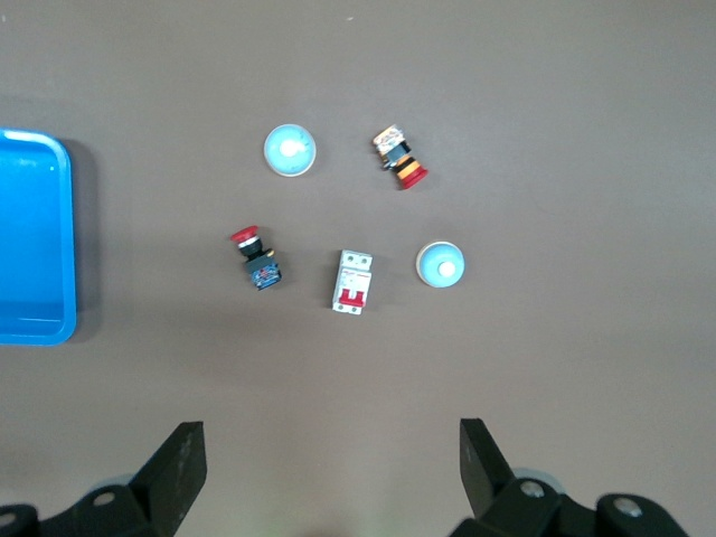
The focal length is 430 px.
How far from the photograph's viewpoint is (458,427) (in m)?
0.648

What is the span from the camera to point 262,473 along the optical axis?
636mm

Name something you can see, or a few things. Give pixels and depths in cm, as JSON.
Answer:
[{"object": "blue tray", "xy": [67, 247], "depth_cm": 52.6}]

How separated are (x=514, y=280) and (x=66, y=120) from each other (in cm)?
61.9

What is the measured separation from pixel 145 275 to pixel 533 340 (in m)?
0.549

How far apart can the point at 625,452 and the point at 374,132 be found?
62.8 cm

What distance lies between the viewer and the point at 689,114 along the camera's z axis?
589 mm

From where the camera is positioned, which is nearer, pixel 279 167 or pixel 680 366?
pixel 279 167

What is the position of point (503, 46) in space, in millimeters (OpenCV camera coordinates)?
(185, -289, 554)

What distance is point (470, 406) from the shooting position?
0.643 meters

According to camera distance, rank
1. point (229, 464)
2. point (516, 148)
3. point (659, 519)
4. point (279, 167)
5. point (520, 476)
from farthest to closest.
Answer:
1. point (520, 476)
2. point (229, 464)
3. point (516, 148)
4. point (279, 167)
5. point (659, 519)

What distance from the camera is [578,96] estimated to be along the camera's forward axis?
0.573 metres

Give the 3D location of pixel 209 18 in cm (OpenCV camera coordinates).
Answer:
(-18.3, -30.6, 52.1)

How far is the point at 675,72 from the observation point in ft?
1.895

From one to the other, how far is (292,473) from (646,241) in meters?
0.617

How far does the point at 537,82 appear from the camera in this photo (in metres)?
0.566

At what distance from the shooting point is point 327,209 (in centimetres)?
57.4

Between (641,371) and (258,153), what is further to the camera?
(641,371)
